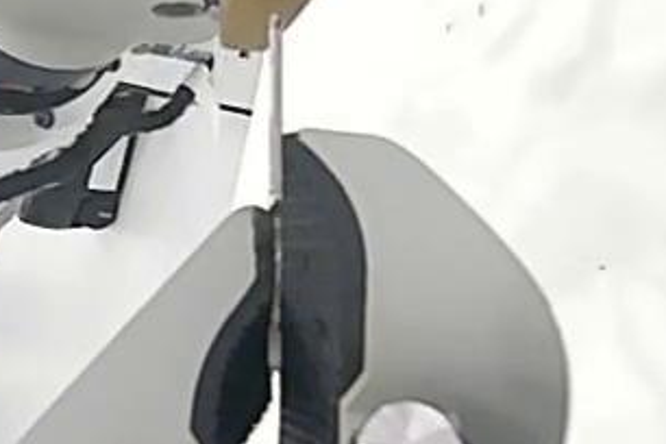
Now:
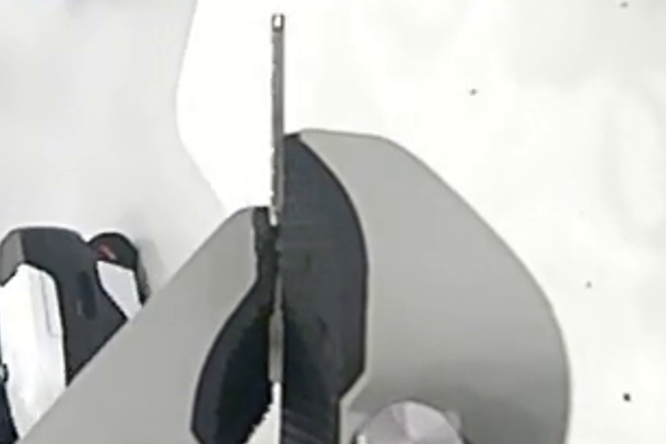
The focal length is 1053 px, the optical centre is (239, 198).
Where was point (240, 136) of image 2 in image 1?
hidden
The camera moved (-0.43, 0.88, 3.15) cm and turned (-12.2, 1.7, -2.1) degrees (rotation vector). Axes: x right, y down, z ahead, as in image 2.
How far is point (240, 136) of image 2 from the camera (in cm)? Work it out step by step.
Same point in image 1: hidden, so can't triangulate
Depth by eye: about 52.1 cm
